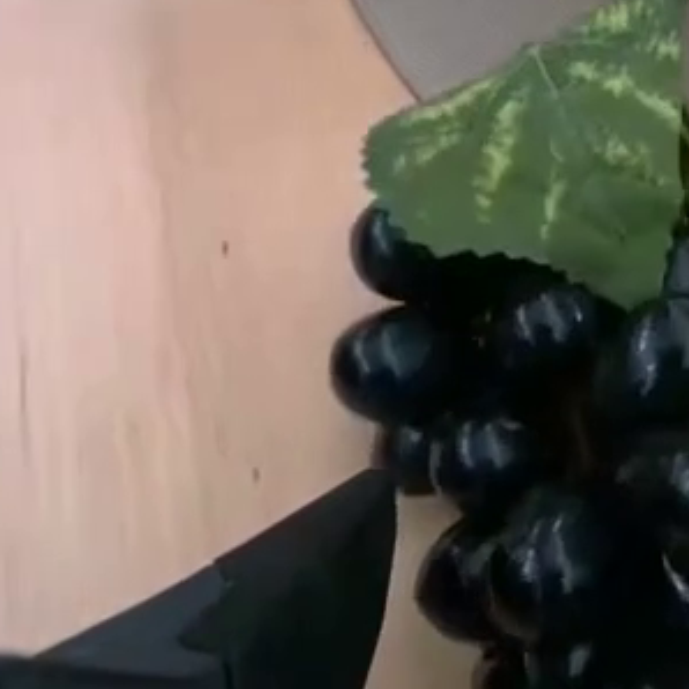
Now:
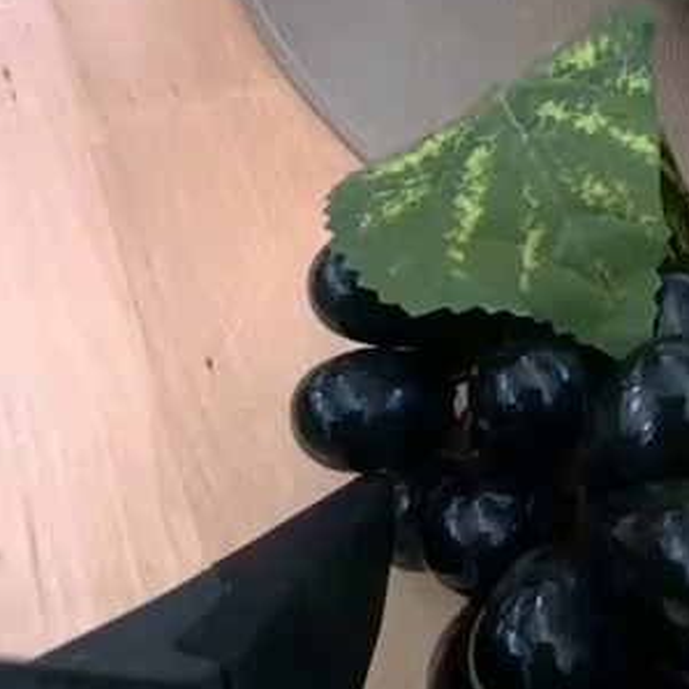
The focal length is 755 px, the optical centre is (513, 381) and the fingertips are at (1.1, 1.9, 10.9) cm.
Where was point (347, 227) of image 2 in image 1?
[383, 169]
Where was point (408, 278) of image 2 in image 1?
[436, 221]
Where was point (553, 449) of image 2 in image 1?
[560, 387]
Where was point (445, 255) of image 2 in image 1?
[472, 201]
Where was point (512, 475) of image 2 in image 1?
[519, 406]
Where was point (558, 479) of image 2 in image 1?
[563, 415]
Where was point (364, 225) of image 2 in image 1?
[398, 168]
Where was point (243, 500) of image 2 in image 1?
[239, 387]
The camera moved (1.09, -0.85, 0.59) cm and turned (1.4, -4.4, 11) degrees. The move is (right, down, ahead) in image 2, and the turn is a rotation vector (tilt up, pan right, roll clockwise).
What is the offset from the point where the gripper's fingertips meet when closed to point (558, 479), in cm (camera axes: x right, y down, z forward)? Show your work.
In image 1: (563, 415)
Lens distortion: small
Without the rotation = (563, 415) rotated by (-1.4, 4.4, -11) degrees = (629, 418)
Parallax in x = 629 - 558 = 71 px
Pixels from centre = 629 - 513 = 116 px
Depth = (focal length * move right - pixels from centre * move ahead) / parallax = (755 * 1.09 - 116 * 0.59) / 71 = (822.95 - 68.44) / 71 = 754.51 / 71 = 10.6 cm
Right of the camera = (x - centre x) * depth / focal length = (558 - 513) * 10.6 / 755 = 0.6 cm
Down from the camera = (y - centre y) * depth / focal length = (479 - 381) * 10.6 / 755 = 1.4 cm
From the fingertips = (right, down, depth) - fingertips = (0.6, 1.4, 10.6) - (1.1, 1.9, 10.9) = (-0.5, -0.5, -0.3) cm
Is that point where the fingertips would close? yes
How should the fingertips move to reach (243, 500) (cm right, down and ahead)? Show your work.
In image 1: (239, 387)
Lens distortion: small
Without the rotation = (239, 387) rotated by (-1.4, 4.4, -11) degrees = (310, 451)
Parallax in x = 310 - 243 = 67 px
Pixels from centre = 310 - 513 = -203 px
Depth = (focal length * move right - pixels from centre * move ahead) / parallax = (755 * 1.09 - (-203) * 0.59) / 67 = (822.95 - (-119.77)) / 67 = 942.72 / 67 = 14.1 cm
Right of the camera = (x - centre x) * depth / focal length = (243 - 513) * 14.1 / 755 = -5.0 cm
Down from the camera = (y - centre y) * depth / focal length = (500 - 381) * 14.1 / 755 = 2.2 cm
From the fingertips = (right, down, depth) - fingertips = (-5.0, 2.2, 14.1) - (1.1, 1.9, 10.9) = (-6.1, 0.3, 3.2) cm
Is that point where the fingertips would close? no
